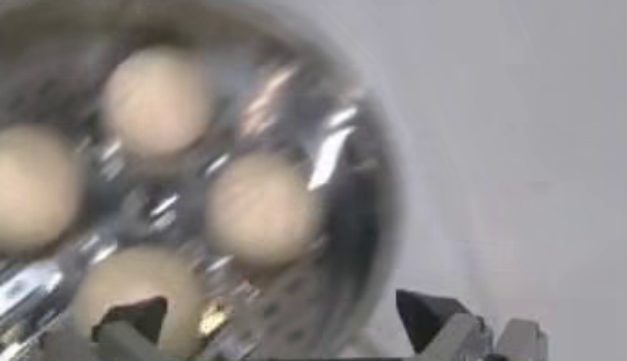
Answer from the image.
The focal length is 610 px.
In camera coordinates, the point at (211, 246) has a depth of 40 centimetres.
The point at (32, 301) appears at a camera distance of 35 centimetres.
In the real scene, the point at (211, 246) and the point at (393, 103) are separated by 32 centimetres, point to point.
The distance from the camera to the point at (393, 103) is 65 centimetres.
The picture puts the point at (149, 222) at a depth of 40 centimetres.
